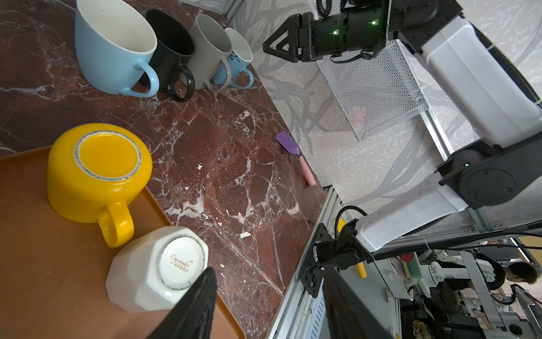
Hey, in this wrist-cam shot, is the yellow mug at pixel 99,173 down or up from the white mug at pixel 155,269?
Up.
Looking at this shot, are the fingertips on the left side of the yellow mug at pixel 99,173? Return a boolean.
False
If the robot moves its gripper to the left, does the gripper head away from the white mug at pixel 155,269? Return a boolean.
False
